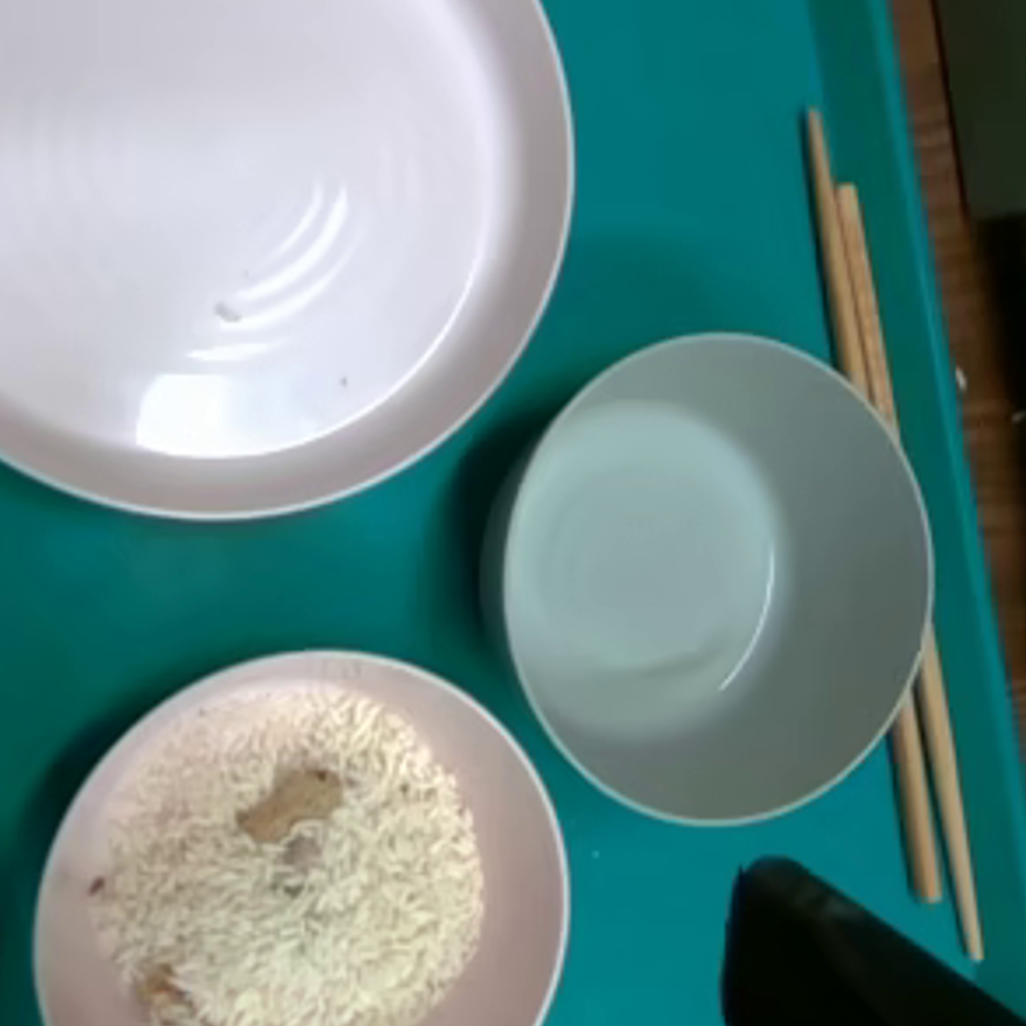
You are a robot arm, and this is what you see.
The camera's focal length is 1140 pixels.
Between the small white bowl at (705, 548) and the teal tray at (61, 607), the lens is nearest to the teal tray.
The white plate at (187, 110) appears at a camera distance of 288 millimetres.
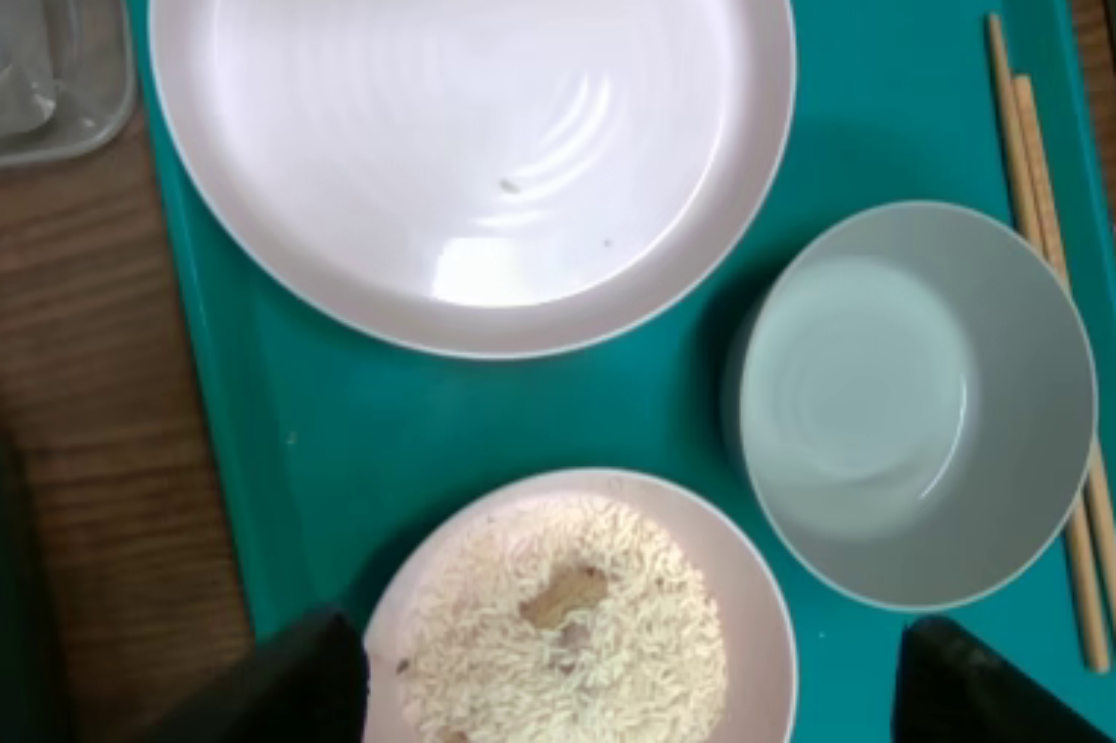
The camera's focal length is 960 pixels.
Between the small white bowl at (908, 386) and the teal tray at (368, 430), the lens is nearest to the teal tray.
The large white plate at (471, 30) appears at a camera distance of 291 millimetres.
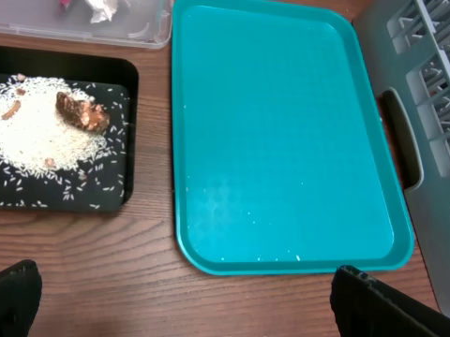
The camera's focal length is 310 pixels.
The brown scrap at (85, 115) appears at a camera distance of 352 millimetres.
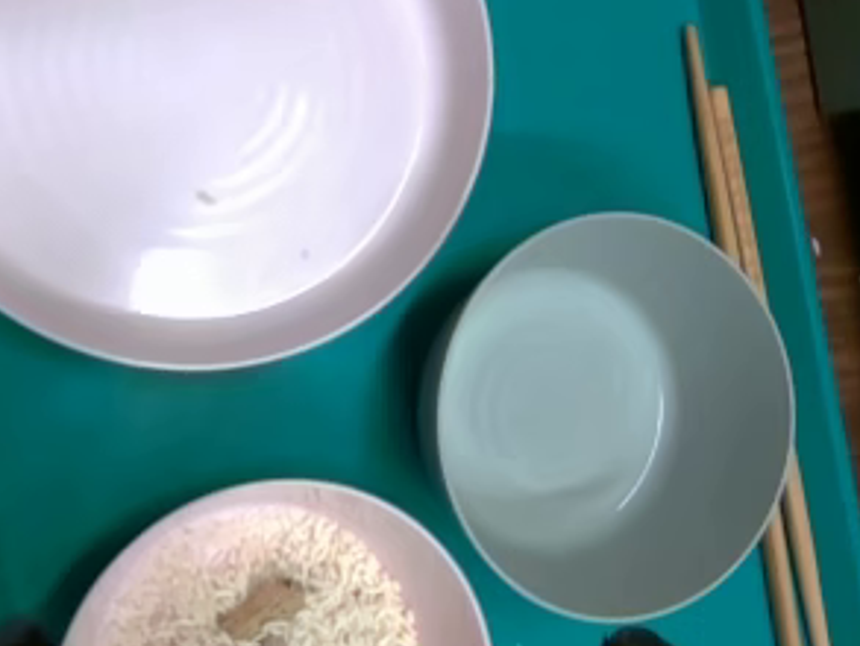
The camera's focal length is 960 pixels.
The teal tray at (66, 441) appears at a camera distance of 281 millimetres.
